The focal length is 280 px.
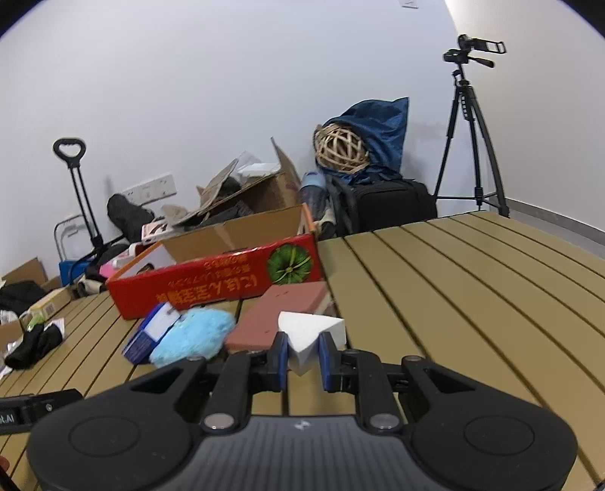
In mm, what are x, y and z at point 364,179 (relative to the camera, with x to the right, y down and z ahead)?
(201, -306, 875)

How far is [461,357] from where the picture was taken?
0.647 feet

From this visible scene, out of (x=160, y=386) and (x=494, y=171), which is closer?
(x=160, y=386)

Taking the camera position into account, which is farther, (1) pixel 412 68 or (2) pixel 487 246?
(1) pixel 412 68

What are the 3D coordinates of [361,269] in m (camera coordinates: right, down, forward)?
(0.083, -0.006, 0.396)

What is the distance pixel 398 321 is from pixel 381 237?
268mm

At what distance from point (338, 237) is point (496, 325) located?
400 millimetres

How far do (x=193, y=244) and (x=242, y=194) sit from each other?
0.709 ft

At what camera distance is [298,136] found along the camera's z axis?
100.8 cm

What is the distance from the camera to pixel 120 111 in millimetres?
882

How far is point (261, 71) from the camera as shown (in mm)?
891

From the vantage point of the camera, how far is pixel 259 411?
7.76 inches

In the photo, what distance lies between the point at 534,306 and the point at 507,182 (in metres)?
2.42

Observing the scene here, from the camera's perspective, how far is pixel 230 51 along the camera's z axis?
843mm

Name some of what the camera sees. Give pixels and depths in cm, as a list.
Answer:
- fluffy blue puff [193,336]: 24.0 cm
- open red cardboard box [212,280]: 36.7 cm
- pink sponge block [271,311]: 27.2 cm
- white foam wedge [310,332]: 13.6 cm
- small blue carton [149,334]: 24.2 cm

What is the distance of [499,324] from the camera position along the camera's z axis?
0.706 feet

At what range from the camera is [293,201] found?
0.72 m

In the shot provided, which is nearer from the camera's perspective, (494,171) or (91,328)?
(91,328)
